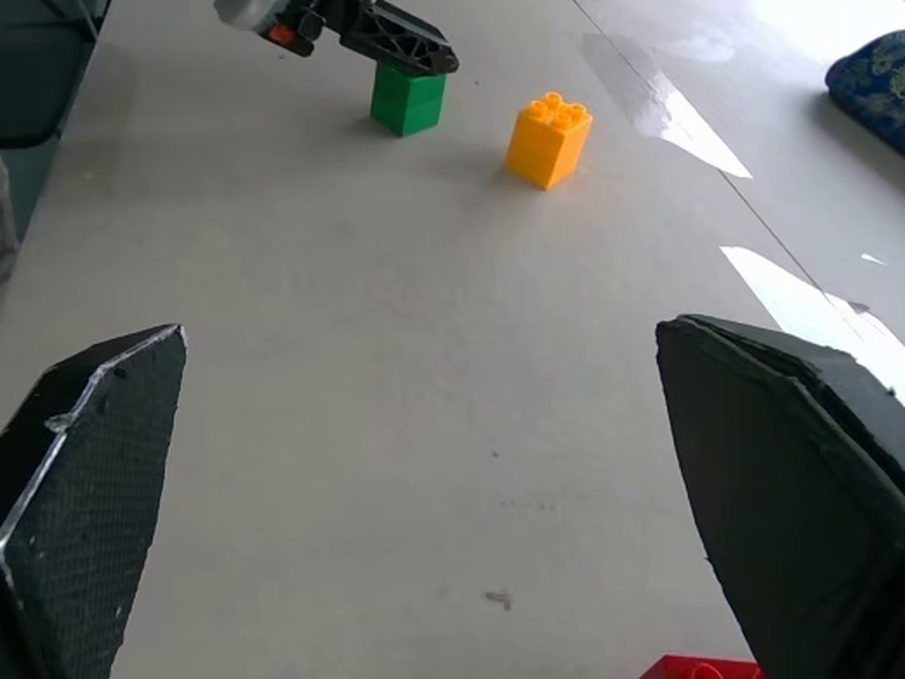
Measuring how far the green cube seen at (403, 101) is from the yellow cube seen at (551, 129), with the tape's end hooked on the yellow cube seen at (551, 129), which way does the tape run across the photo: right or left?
Left

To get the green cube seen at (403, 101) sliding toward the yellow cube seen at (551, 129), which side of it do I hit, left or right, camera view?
Left

